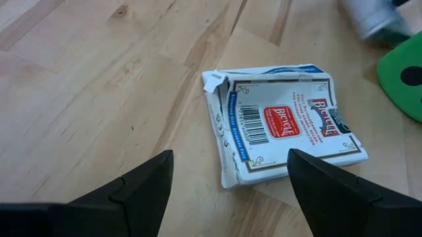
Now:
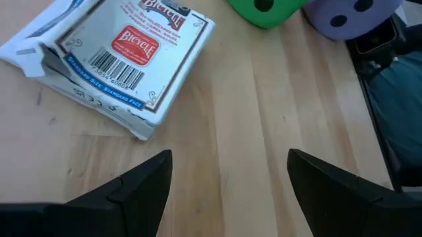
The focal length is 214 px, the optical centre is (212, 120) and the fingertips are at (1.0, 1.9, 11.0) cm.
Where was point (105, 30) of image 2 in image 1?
[269, 97]
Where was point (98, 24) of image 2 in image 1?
[268, 90]
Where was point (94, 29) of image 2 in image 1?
[263, 92]
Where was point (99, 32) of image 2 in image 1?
[264, 96]
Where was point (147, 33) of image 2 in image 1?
[297, 120]
